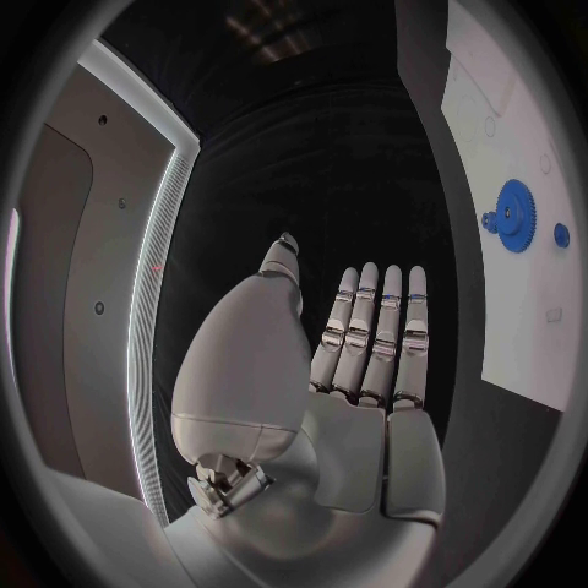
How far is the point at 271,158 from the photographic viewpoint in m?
0.673

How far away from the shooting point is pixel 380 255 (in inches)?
17.38

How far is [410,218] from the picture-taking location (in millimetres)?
418

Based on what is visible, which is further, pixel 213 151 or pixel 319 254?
pixel 213 151

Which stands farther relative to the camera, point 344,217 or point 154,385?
point 154,385

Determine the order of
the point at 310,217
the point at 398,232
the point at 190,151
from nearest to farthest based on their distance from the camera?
the point at 398,232 < the point at 310,217 < the point at 190,151

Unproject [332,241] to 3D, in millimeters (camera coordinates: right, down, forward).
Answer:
(114, -132, 505)

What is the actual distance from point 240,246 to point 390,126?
0.740 meters

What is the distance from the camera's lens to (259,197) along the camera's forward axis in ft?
2.146

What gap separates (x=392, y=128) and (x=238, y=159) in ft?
2.511

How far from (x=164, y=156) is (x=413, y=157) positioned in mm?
1460

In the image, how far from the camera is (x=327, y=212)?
52.8 centimetres

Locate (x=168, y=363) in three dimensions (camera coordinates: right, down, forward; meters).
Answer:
(-0.707, 0.304, 0.740)

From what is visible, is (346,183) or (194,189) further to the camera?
(194,189)

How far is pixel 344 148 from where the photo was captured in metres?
0.543

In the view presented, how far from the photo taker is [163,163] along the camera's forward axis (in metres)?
0.816

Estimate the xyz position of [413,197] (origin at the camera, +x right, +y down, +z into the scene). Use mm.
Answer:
(374, -248, 422)

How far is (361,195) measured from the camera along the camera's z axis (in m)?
0.490

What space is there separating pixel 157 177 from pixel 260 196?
0.871 metres

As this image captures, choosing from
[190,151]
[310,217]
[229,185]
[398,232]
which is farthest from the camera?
[190,151]

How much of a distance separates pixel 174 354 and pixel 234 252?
55.5 centimetres

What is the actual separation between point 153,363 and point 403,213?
142.4cm

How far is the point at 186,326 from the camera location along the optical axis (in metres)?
0.709
